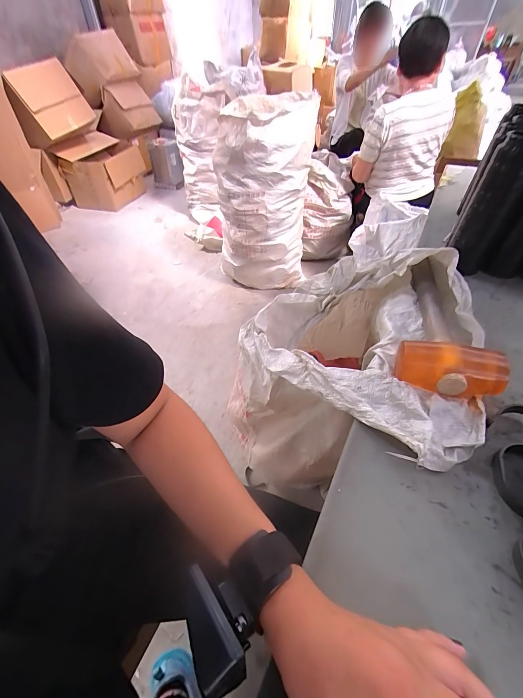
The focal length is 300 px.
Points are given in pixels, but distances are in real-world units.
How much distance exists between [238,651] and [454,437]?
270 mm

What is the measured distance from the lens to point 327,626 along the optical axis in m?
0.18

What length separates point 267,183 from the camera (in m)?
1.36

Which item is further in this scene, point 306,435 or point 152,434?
point 306,435

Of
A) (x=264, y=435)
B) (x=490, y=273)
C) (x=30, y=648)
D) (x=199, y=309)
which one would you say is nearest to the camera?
(x=30, y=648)

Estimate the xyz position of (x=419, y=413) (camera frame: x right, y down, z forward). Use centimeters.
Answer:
(16.8, 6.8, 31.9)

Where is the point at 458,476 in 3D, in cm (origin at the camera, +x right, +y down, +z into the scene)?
(19.5, 12.7, 29.6)

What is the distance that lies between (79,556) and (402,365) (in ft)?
1.26

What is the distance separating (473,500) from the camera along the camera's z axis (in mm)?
281

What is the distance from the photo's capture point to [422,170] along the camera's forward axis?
140.5cm

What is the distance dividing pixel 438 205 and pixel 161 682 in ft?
3.95

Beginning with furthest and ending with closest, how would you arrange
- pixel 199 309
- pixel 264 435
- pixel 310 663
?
pixel 199 309 → pixel 264 435 → pixel 310 663

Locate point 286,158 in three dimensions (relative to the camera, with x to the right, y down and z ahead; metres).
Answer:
(0.108, -0.831, 1.306)

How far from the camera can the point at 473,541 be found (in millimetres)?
259

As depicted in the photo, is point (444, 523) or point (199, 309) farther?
point (199, 309)

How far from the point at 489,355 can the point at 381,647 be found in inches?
11.70

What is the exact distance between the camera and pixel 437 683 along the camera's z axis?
6.65 inches

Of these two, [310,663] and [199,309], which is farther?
[199,309]

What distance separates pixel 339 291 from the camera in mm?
559

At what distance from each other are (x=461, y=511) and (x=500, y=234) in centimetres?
44.6

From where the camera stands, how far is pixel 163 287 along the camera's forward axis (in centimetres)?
186.7

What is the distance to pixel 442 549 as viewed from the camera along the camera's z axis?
25.4cm

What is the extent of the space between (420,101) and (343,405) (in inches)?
55.58
